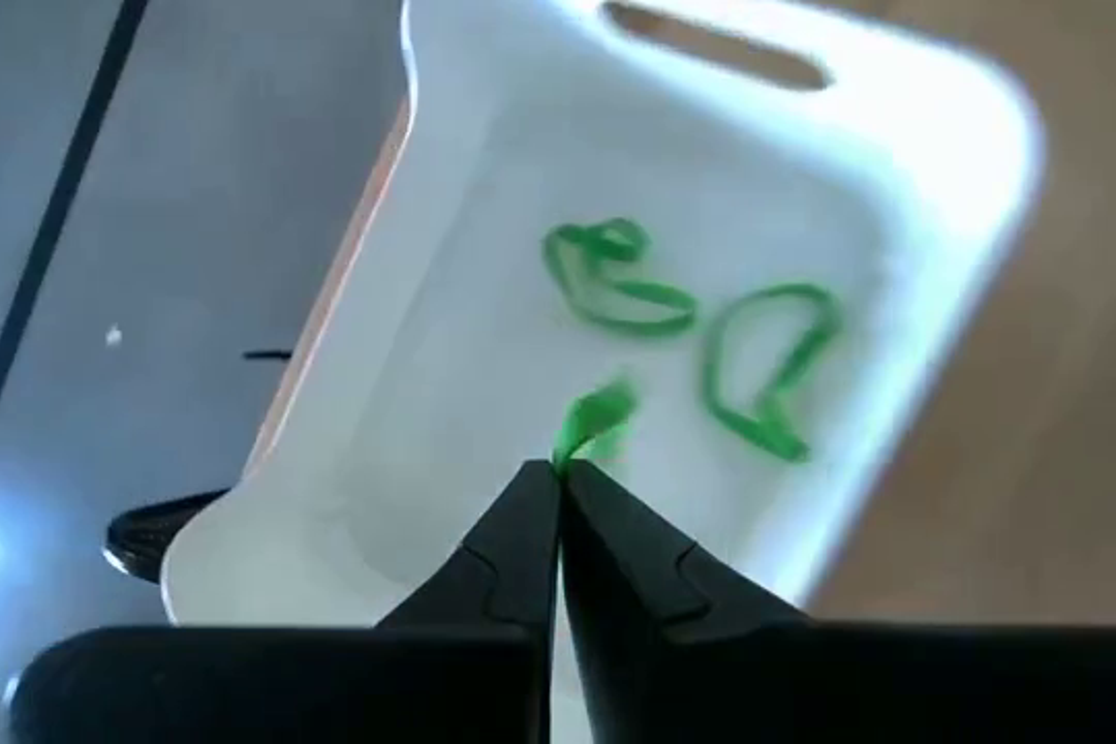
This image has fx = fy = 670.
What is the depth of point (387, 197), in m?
0.186
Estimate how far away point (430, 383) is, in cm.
23.6
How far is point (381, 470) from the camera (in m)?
0.242
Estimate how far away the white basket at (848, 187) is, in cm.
19.4
